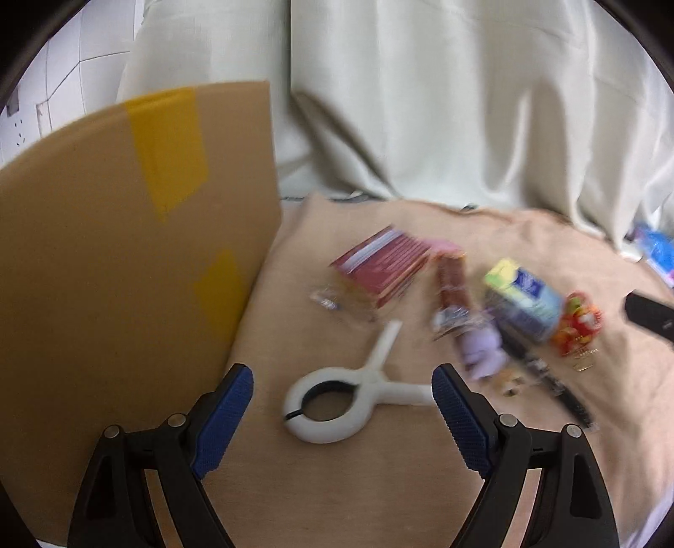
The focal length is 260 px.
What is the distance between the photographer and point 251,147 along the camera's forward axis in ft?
0.577

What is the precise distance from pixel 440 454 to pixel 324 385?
8.2 cm

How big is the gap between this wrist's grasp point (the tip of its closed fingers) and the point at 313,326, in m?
0.058

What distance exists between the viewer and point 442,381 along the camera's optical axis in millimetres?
93

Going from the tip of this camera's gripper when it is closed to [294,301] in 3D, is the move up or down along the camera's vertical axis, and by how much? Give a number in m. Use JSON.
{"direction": "up", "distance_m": 0.028}

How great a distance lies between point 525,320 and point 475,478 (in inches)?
4.90

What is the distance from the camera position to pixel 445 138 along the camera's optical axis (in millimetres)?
282

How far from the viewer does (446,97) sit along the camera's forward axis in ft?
0.779

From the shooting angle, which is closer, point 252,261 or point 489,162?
point 252,261

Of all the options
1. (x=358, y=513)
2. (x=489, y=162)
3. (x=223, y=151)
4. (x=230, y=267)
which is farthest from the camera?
(x=489, y=162)

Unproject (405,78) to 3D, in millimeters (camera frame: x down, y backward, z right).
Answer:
(-252, -222, 74)

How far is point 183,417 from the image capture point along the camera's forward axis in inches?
2.58

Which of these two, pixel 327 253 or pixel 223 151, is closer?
pixel 223 151

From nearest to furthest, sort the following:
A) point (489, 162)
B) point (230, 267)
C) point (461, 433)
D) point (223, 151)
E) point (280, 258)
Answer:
point (461, 433) < point (223, 151) < point (230, 267) < point (280, 258) < point (489, 162)

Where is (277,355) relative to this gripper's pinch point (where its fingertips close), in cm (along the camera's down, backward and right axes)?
(0.8, -3.6, -4.3)

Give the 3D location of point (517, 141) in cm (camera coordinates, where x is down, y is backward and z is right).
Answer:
(-21.1, -25.6, 24.6)

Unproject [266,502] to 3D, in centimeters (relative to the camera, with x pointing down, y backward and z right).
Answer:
(11.5, -10.3, -4.1)

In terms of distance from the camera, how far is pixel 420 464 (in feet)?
0.393

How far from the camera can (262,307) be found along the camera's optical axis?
0.628 ft

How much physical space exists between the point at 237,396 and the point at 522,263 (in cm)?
29.3

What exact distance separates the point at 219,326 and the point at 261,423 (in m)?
0.071

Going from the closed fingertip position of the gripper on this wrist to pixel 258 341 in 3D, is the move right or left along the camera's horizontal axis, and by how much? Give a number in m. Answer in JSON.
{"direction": "left", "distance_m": 0.058}

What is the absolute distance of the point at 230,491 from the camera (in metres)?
0.104

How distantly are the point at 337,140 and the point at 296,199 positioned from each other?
102 millimetres

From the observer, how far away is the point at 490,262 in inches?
9.33

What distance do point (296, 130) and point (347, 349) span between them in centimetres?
28.5

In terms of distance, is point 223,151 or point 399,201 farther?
point 399,201
